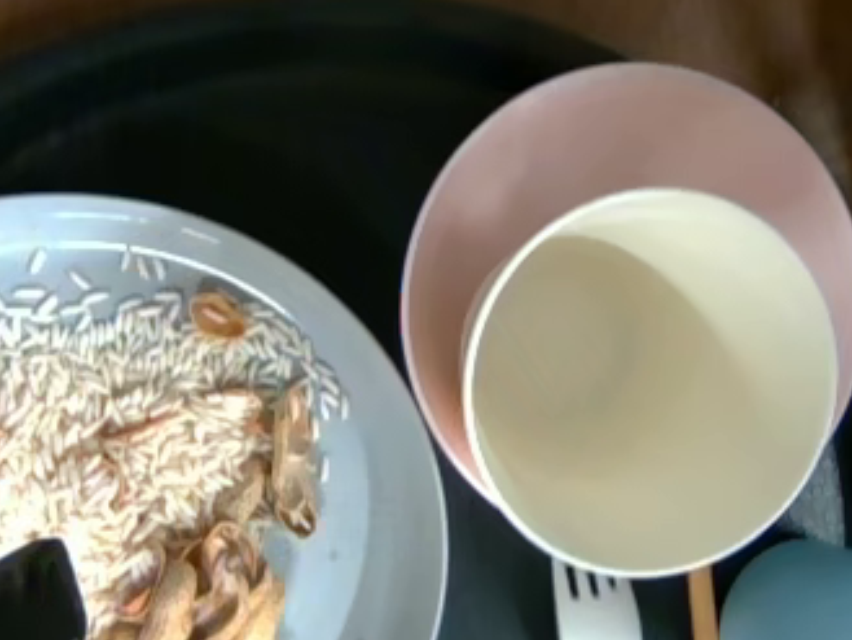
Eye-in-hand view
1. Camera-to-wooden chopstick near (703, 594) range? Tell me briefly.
That's 26.9 cm.
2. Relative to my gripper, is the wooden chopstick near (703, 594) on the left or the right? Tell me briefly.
I'd say right.
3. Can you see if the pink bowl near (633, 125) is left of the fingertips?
No.
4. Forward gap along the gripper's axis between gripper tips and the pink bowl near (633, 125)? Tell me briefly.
The pink bowl near (633, 125) is 13.5 cm ahead.
